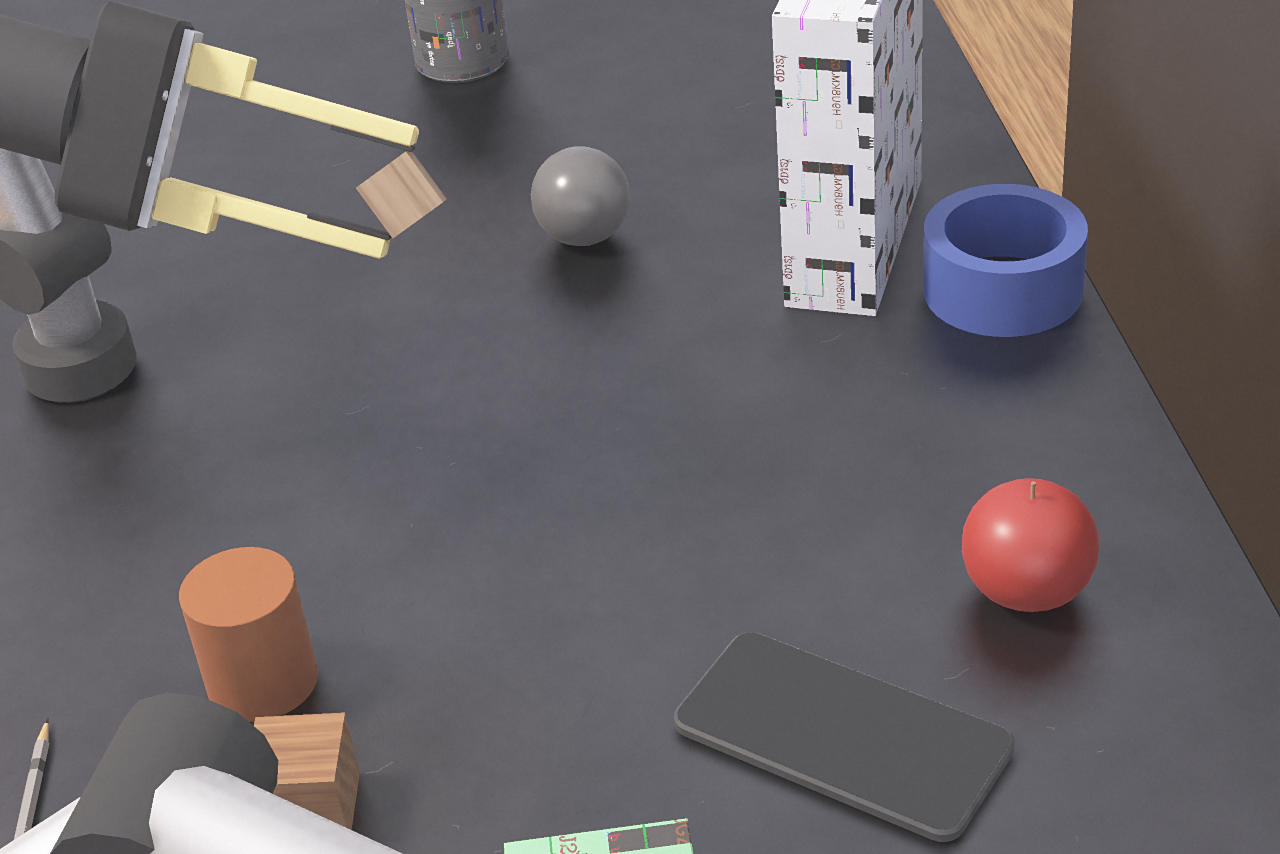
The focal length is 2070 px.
Prompt: how far the spot at pixel column 661, row 403 from the box located at column 846, row 145
(Unit: feet)
Response: 0.6 ft

Prompt: How far is the box located at column 846, row 145 from where the picture was taken? (Unit: feet)
Response: 4.1 ft

Prompt: So how far away from us is the ball located at column 580, row 196 in this picture? (Unit: feet)
Response: 4.5 ft

Prompt: depth of the spot at pixel column 1144, row 25
(Unit: feet)
Response: 6.0 ft

Prompt: Find the depth of the block located at column 401, row 193. (Unit: feet)
Response: 3.4 ft

Prompt: Tell me the distance between the spot at pixel column 61, row 525 and the block located at column 401, row 193. (Unit: feet)
Response: 1.1 ft

